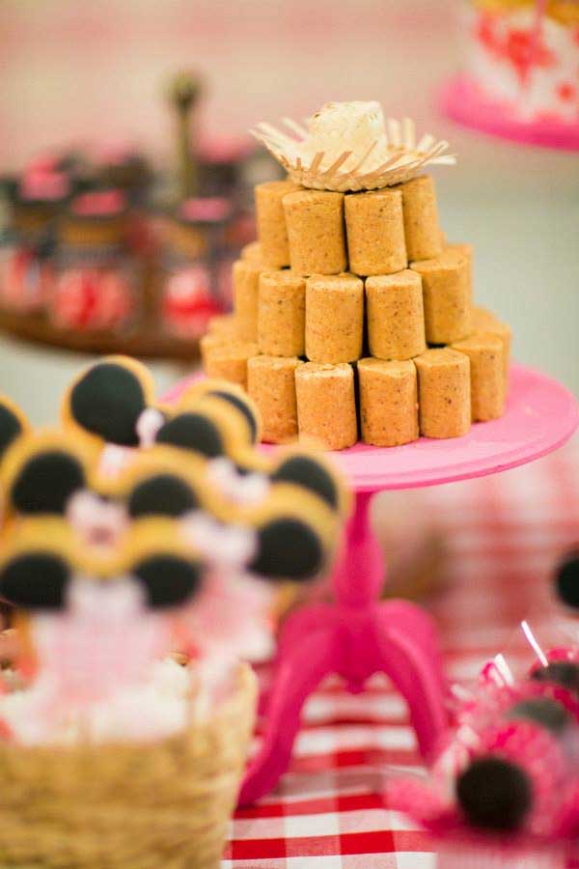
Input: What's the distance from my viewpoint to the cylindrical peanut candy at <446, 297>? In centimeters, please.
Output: 62.2 centimeters
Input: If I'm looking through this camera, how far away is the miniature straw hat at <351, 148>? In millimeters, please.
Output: 608 millimeters
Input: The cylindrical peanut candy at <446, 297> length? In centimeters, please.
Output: 3.2 centimeters
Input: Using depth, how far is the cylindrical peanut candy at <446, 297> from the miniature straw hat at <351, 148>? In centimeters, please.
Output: 6.2 centimeters
